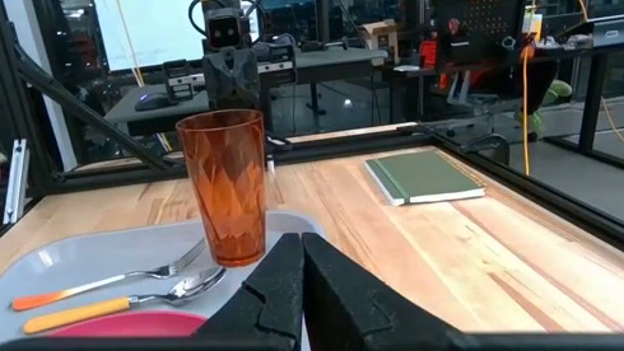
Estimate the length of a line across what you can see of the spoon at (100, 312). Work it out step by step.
Actual span ≈ 18.4 cm
Opposite edges: (26, 334), (221, 279)
Apparent span = sqrt((221 - 26)^2 + (334 - 279)^2) = 203 px
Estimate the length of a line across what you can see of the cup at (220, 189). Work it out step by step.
Actual span ≈ 7.0 cm
Opposite edges: (197, 196), (262, 179)
Apparent span = sqrt((262 - 197)^2 + (196 - 179)^2) = 67 px
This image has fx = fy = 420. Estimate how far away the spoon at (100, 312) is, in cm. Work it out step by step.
Distance = focal length * actual span / apparent span = 420 * 18.4 / 203 = 38.1 cm
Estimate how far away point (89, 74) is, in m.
3.40
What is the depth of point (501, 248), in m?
0.44
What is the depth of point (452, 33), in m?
2.18
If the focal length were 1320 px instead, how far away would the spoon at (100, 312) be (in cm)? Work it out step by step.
Distance = focal length * actual span / apparent span = 1320 * 18.4 / 203 = 119.6 cm
